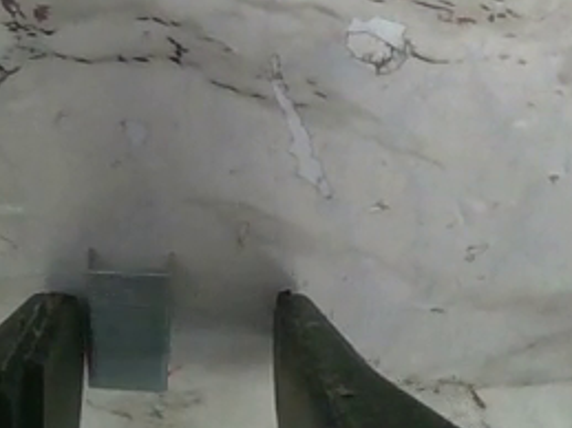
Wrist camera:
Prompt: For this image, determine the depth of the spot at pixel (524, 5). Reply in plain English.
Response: That's 12.4 centimeters.

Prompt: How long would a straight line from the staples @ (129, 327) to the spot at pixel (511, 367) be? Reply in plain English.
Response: I get 6.2 centimeters.

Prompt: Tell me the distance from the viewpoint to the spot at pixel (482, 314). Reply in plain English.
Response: Close to 15.3 centimeters.

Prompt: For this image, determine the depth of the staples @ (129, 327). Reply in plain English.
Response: It's about 14.9 centimeters away.

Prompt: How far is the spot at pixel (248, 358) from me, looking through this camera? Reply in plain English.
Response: About 15.7 centimeters.

